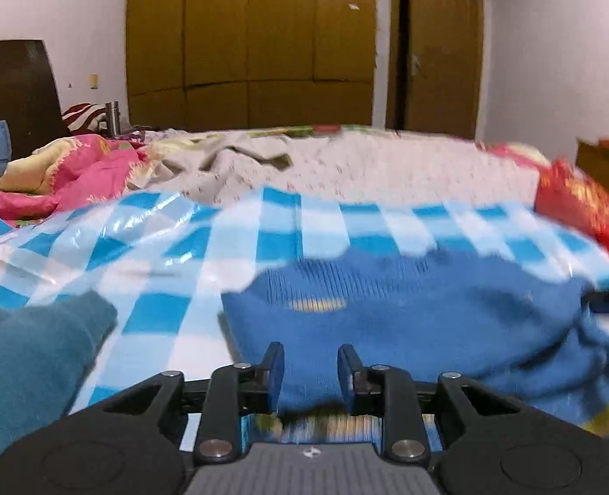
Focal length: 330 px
Prompt: what is distance of the pink blanket to the camera
Response: The pink blanket is at a depth of 0.59 meters.

Prompt: What is the Euclidean distance between pixel (79, 97) and pixel (108, 380)?
Response: distance from pixel (79, 97) to pixel (108, 380) is roughly 1.79 meters

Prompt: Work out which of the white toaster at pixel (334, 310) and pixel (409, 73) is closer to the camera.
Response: I can't find the white toaster in this picture.

Prompt: the depth at the blue knit sweater at pixel (396, 317)?
Response: The depth of the blue knit sweater at pixel (396, 317) is 0.24 meters.

Prompt: How far away from the viewer does the blue-and-white checked plastic sheet at pixel (154, 251) sit?
Response: The z-distance from the camera to the blue-and-white checked plastic sheet at pixel (154, 251) is 0.35 meters.

